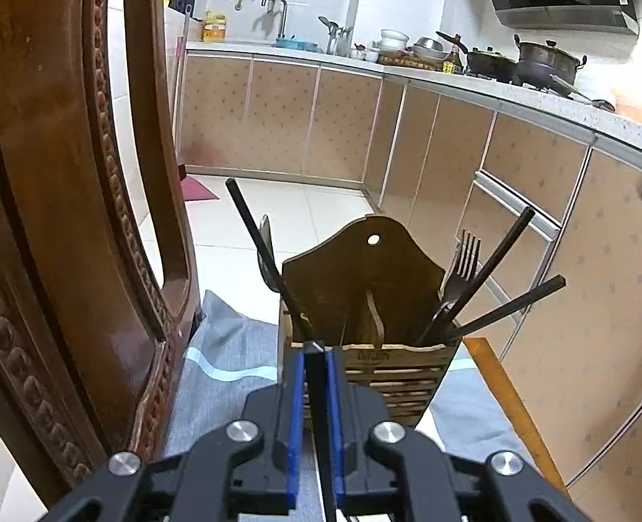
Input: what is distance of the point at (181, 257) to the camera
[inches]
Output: Close to 14.2 inches.
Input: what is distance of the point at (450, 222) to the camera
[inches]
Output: Close to 48.4 inches.
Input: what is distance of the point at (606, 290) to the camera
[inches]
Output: Close to 23.0 inches.
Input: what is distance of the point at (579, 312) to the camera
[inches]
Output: Close to 25.8 inches.
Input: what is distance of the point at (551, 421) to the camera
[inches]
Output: Close to 26.9 inches.
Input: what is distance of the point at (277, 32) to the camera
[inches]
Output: Close to 85.8 inches.
